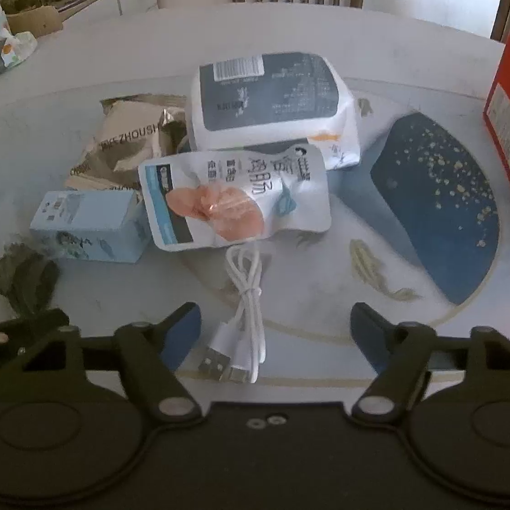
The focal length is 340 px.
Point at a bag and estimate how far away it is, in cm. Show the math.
Pixel: (210, 199)
Edges: (146, 207), (326, 183)
Apparent span = √((326 − 146)² + (207 − 183)²) = 182 px
Physical span ≈ 10.7 cm
Depth = focal length × physical span ÷ apparent span = 340 × 10.7 ÷ 182 = 20.0 cm
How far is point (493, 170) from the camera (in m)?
0.243
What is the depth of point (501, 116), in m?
0.252
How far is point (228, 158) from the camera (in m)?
0.211
